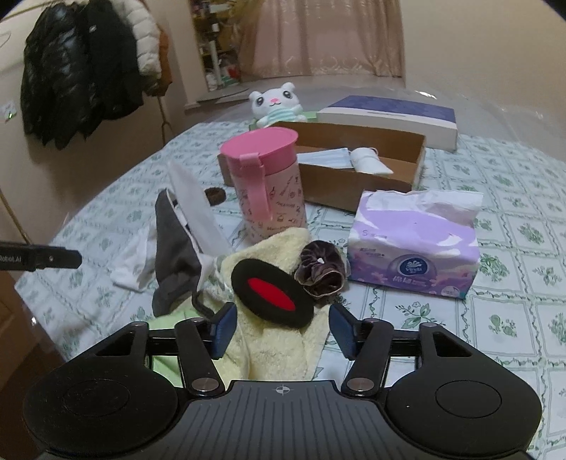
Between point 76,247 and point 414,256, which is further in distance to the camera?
point 76,247

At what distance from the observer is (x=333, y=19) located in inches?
58.00

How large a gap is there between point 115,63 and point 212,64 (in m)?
1.091

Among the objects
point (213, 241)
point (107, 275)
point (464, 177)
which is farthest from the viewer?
point (464, 177)

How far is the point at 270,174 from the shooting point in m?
0.277

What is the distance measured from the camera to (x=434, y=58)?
0.922 meters

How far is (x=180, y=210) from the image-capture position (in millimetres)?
268

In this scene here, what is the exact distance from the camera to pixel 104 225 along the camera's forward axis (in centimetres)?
46.7

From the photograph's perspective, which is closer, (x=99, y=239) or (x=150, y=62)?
(x=99, y=239)

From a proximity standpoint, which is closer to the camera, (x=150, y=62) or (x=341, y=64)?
(x=150, y=62)

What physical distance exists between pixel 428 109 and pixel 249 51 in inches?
77.62

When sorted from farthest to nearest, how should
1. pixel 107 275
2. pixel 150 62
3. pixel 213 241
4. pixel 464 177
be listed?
pixel 150 62
pixel 464 177
pixel 107 275
pixel 213 241

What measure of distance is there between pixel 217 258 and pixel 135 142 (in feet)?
5.200

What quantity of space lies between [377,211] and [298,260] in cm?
10.0

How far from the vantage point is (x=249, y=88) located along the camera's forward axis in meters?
1.644

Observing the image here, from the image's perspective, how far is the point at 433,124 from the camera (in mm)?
477

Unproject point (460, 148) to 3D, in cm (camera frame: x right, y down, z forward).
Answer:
(42.0, -22.7, 49.1)

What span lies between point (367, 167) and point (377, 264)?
0.770 ft

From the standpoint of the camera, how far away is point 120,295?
1.038 feet

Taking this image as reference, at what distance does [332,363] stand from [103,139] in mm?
1618

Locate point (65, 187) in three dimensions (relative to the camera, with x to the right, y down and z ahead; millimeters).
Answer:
(-1182, -314, 1053)

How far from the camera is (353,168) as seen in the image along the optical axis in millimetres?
468

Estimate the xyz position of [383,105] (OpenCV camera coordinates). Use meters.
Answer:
(0.282, -0.389, 0.626)
